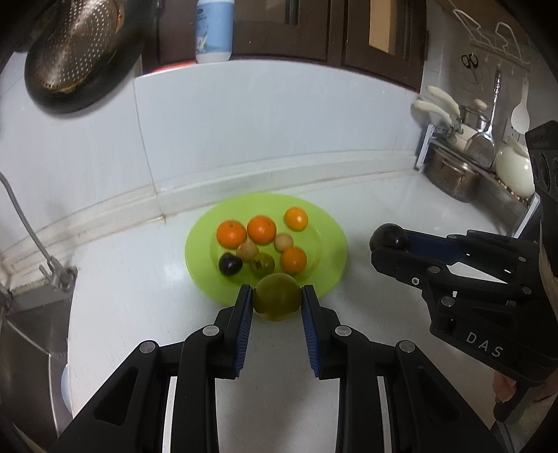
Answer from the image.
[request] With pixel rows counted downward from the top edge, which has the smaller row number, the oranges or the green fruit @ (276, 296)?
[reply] the oranges
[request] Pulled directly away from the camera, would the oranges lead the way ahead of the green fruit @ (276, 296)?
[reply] yes
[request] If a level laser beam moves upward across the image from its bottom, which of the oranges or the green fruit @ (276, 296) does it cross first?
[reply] the green fruit
